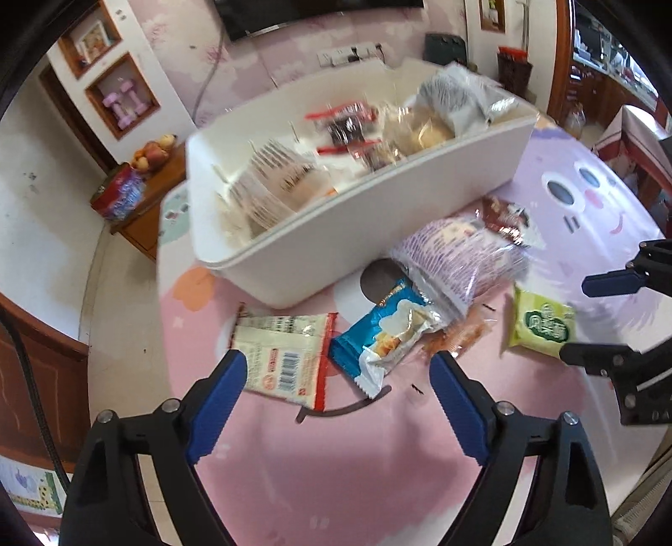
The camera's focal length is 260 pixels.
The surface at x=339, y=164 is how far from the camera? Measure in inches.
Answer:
10.8 inches
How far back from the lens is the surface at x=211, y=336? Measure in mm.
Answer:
207 millimeters
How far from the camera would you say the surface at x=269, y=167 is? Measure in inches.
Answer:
8.0 inches
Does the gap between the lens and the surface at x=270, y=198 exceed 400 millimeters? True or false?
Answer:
false
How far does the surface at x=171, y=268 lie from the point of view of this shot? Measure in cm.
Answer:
26.2 centimeters
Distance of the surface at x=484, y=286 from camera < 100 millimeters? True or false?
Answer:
false
